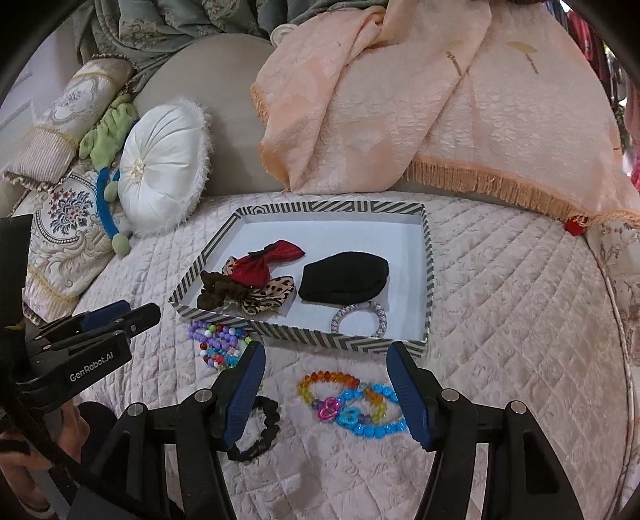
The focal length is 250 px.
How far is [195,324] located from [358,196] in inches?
14.33

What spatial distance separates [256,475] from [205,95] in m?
0.75

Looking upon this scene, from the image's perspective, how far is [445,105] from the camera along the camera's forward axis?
0.28 metres

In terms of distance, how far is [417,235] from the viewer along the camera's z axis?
0.34 m

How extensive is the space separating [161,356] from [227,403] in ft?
0.94

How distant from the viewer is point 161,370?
0.26 metres

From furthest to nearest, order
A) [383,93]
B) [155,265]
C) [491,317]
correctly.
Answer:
[155,265] > [383,93] > [491,317]

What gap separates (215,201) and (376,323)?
565 mm

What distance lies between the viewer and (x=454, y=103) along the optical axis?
275 mm

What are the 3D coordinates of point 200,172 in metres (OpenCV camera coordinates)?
(-0.281, -0.258, 0.478)

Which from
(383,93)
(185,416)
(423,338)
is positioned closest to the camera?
(185,416)

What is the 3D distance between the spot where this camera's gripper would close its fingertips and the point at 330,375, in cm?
11.1

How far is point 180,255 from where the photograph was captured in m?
0.45

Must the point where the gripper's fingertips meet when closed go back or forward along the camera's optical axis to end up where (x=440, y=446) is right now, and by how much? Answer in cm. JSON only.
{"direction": "back", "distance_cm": 7.2}

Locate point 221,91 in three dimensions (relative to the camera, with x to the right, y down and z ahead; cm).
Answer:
(-24.9, -47.5, 43.3)

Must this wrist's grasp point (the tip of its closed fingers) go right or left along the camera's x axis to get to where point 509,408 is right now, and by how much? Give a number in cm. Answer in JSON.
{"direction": "right", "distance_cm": 6.5}

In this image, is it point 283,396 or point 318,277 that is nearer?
point 283,396

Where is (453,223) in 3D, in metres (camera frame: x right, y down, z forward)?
(0.211, -0.096, 0.347)

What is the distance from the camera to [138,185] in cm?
48.5

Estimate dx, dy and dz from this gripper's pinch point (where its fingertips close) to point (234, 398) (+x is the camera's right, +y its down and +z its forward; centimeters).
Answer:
(-3.2, 0.4, -5.3)

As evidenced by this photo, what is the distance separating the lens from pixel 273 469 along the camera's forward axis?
0.562ft

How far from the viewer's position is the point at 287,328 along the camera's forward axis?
23.8 cm

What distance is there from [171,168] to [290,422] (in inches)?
22.32

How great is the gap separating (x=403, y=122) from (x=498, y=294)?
0.987 feet

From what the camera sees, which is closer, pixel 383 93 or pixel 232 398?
pixel 232 398

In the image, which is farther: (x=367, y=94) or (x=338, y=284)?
(x=367, y=94)

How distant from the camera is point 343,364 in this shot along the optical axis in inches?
9.35
